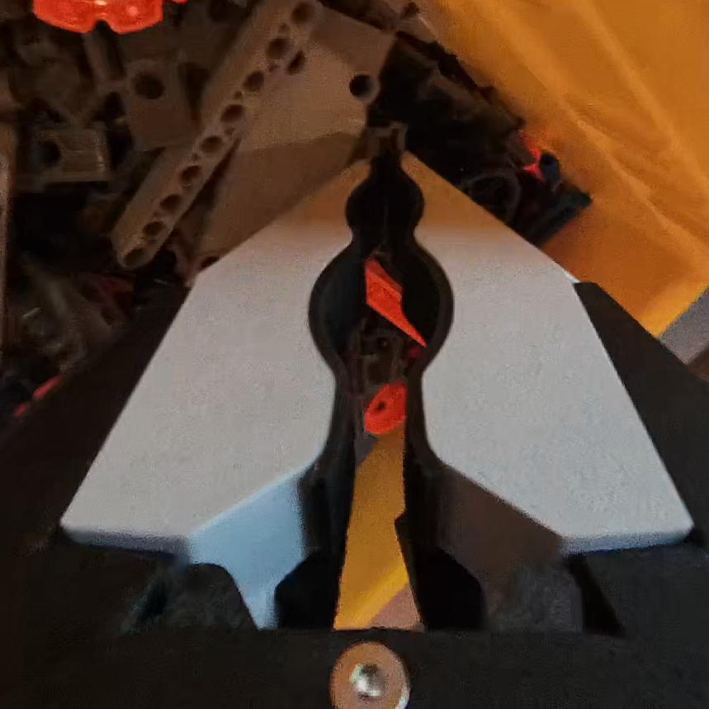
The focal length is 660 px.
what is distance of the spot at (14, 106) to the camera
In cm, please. The z-distance from the camera to the spot at (14, 106) is 11.7 centimetres.
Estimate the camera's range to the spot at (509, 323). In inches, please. Along the camera's viewing axis, the spot at (509, 323) is 3.5 inches out.
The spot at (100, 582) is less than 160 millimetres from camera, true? yes
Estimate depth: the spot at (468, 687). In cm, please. Measured from the camera, the spot at (468, 687) is 5.6 centimetres away.
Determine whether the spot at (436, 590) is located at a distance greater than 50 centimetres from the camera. no
